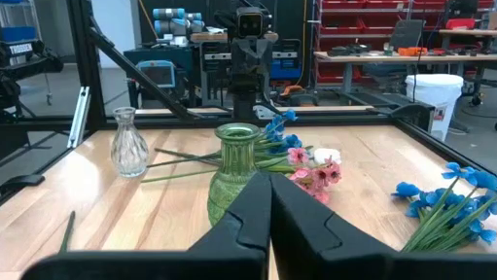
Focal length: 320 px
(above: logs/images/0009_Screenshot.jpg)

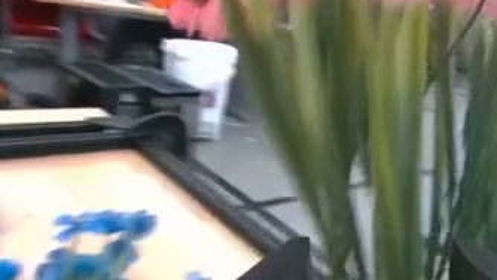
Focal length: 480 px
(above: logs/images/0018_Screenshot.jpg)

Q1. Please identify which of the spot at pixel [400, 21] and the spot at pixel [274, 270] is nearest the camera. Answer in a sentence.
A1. Between the spot at pixel [400, 21] and the spot at pixel [274, 270], the one closer to the camera is the spot at pixel [274, 270].

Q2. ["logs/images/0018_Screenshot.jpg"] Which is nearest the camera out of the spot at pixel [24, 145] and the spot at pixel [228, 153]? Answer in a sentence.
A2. Of the spot at pixel [228, 153] and the spot at pixel [24, 145], the one nearer the lens is the spot at pixel [24, 145].

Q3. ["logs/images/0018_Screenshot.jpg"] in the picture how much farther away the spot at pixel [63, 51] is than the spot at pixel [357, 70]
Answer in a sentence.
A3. The distance from the camera to the spot at pixel [63, 51] minus the distance to the spot at pixel [357, 70] comes out to 10.1 feet.

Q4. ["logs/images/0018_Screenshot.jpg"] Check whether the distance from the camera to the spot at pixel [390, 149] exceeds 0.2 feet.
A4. Yep.

